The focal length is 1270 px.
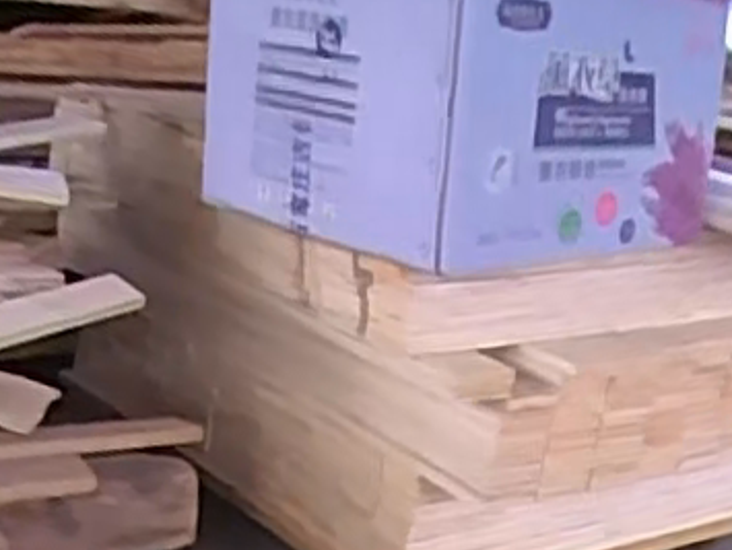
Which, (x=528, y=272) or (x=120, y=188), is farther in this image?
(x=120, y=188)

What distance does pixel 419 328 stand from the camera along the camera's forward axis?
1.290 m

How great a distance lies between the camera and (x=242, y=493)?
1.669 meters

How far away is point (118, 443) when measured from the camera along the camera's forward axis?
1443 millimetres

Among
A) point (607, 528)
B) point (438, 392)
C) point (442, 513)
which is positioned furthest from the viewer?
point (607, 528)

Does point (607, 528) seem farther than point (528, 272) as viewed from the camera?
Yes

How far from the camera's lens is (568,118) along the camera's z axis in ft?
4.213

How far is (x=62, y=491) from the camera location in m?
1.325

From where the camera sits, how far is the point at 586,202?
1320mm

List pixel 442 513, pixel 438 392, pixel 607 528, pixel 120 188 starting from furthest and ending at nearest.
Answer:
pixel 120 188 > pixel 607 528 > pixel 442 513 > pixel 438 392

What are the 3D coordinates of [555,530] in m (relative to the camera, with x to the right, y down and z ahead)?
(0.230, 0.310, 1.530)

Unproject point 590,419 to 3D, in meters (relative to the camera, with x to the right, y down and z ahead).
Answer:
(0.241, 0.155, 1.350)

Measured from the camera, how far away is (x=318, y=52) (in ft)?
4.208

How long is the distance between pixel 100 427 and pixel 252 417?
0.927 ft

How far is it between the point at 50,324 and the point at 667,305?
719 mm

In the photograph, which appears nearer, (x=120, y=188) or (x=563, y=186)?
(x=563, y=186)

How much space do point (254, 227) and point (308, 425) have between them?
25.4 cm

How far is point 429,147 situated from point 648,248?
387 millimetres

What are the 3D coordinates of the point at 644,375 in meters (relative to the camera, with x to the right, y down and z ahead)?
(0.305, 0.111, 1.379)

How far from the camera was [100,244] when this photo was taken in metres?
1.935

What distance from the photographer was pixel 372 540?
143.5 centimetres

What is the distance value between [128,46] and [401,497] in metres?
1.305

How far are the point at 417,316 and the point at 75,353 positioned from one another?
0.909m
